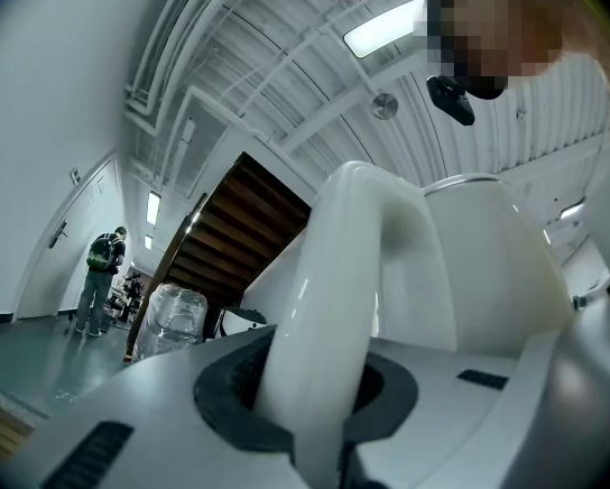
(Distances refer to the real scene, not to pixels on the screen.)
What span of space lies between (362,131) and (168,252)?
3022 mm

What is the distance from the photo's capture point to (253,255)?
2.55 metres

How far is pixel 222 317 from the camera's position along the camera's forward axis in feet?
5.97

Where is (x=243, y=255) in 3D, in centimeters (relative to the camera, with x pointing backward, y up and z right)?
(-246.2, -16.5, -92.2)

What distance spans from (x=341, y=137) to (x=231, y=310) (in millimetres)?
2263

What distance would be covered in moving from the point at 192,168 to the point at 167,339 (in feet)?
6.76

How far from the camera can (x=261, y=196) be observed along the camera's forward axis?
206.7 cm

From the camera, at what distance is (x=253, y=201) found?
201.4 cm

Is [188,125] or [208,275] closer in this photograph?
[188,125]

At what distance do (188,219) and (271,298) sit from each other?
1797 mm

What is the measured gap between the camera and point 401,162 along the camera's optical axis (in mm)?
1617

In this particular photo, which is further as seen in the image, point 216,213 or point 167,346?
point 216,213

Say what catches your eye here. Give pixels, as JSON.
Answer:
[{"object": "handle", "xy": [329, 321]}]

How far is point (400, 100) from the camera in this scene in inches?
43.11

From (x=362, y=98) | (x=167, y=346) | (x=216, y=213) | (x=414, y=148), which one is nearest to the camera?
(x=362, y=98)

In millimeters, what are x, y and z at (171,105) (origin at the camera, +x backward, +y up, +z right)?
(-1061, 1325, -1278)

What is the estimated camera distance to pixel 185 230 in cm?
230.7

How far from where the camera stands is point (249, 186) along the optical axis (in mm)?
1945
